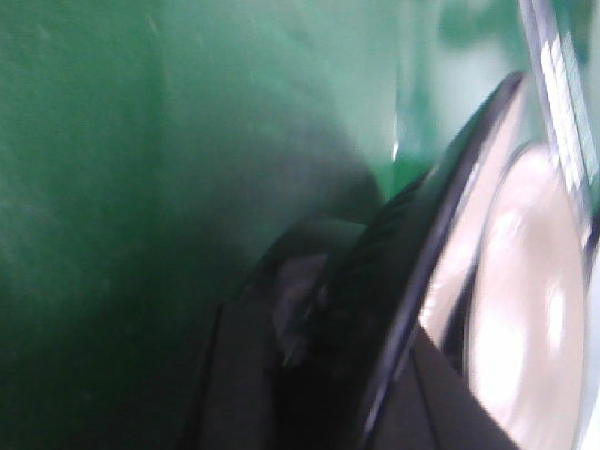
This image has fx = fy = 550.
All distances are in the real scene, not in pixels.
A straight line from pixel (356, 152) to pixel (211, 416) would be 19.1 cm long.
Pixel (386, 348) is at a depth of 7.5 cm.
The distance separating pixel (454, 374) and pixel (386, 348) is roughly 1.5 cm.
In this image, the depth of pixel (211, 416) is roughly 7.5 cm.
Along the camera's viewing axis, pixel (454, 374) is 8.3 cm out.
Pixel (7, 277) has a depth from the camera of 11.5 cm.
